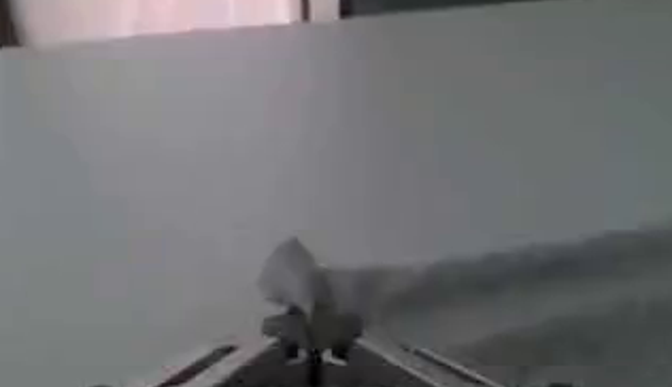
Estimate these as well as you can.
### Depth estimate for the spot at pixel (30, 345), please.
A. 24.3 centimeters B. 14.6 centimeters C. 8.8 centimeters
A.

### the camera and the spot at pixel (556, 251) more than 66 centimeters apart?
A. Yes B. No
B.

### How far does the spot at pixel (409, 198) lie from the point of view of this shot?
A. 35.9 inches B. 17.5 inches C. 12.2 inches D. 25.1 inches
C.

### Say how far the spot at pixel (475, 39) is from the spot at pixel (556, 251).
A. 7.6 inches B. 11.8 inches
A.

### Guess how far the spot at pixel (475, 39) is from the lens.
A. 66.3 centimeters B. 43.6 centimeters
B.

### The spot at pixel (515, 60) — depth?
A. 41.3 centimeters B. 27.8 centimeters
A.

